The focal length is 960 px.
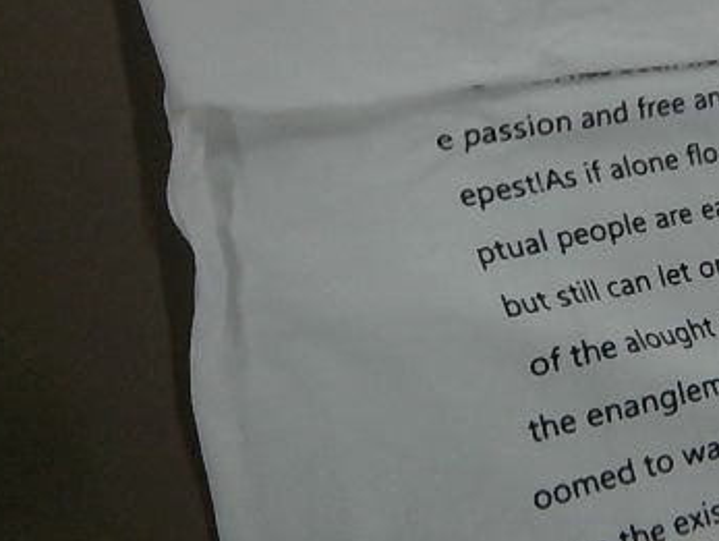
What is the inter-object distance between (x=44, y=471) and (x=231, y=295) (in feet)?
0.246

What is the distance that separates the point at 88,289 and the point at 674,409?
7.82 inches

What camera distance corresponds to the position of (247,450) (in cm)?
30.8

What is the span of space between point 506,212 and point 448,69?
0.184 feet

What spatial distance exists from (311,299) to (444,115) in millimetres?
81

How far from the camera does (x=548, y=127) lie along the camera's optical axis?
0.344 metres

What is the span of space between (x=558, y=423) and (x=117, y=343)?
0.475 feet

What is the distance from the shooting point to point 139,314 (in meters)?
0.313

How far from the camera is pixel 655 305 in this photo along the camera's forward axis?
1.099 feet

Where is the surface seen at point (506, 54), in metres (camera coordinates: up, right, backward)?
(0.080, 0.054, -0.351)

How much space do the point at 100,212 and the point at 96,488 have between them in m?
0.085

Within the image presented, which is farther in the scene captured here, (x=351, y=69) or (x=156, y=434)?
(x=351, y=69)

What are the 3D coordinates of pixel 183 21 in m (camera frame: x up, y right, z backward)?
(0.084, -0.059, -0.332)

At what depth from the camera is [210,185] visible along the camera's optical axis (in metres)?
0.323

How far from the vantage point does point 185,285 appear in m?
0.317

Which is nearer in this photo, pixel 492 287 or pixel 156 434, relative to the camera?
pixel 156 434

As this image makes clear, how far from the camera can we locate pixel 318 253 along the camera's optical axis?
1.054 feet

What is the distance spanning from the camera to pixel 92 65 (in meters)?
0.328

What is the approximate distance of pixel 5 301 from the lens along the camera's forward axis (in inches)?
12.18

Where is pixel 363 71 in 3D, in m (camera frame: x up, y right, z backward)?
(0.069, 0.001, -0.336)

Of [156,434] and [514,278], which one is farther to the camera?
[514,278]
